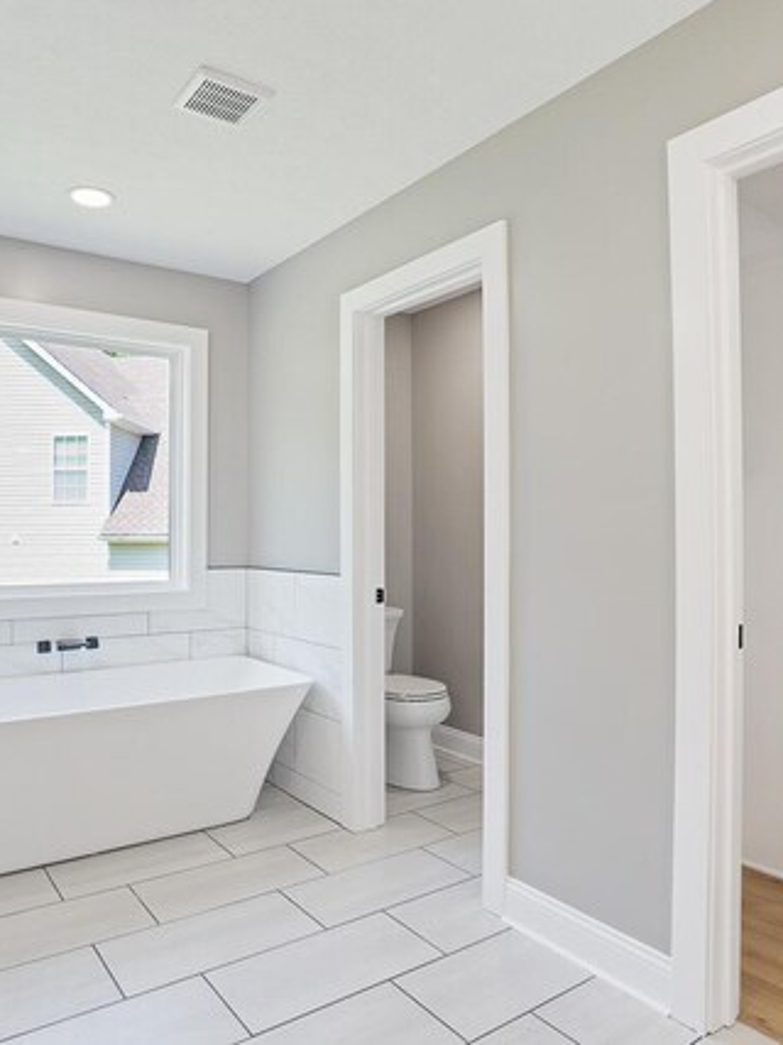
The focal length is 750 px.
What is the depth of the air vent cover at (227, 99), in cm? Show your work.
Opposite edges: (188, 84), (257, 107)
Real size ≈ 21.3 cm
Size in pixels = √((257 − 188)² + (107 − 84)²) = 73 px
Distance from the camera = focal length × real size ÷ size in pixels = 750 × 21.3 ÷ 73 = 218.8 cm
